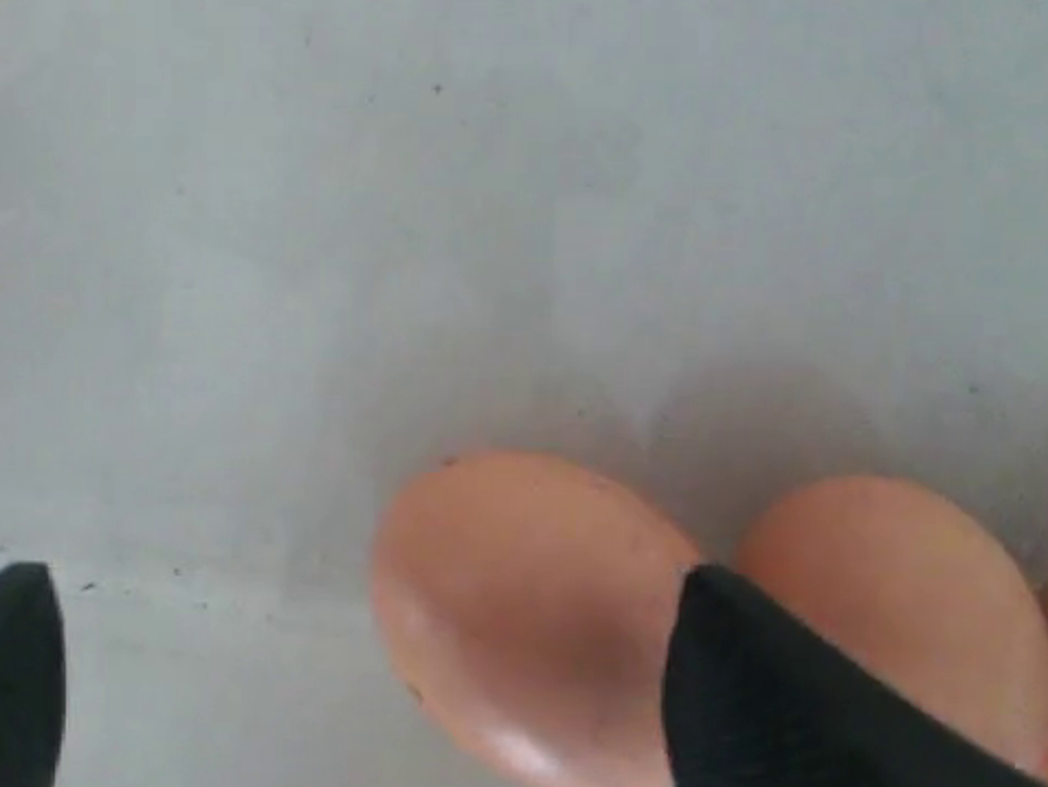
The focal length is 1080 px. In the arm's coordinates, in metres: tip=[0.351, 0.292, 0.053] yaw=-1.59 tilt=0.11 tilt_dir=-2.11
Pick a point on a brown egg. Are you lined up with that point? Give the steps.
Brown egg: at (526, 574)
Spot straight below the gripper: (341, 429)
Offset right in the picture: about 0.021 m
Offset up in the picture: about -0.003 m
Picture right, in the arm's axes = (cos(yaw), sin(yaw)) = (cos(-1.59), sin(-1.59)) = (-0.019, -1.000)
Picture up, in the arm's axes = (-sin(yaw), cos(yaw)) = (1.000, -0.019)
Move = offset right * picture right + offset up * picture up = 0.021 * (-0.019, -1.000) + (-0.003) * (1.000, -0.019) = (-0.003, -0.021) m
Goal = tip + move = (0.351, 0.292) + (-0.003, -0.021) = (0.348, 0.271) m
Distance to move = sqrt((-0.003)^2 + (-0.021)^2) = 0.021 m
Lined up (within 0.02 m)? 0.021 >= 0.02, so no
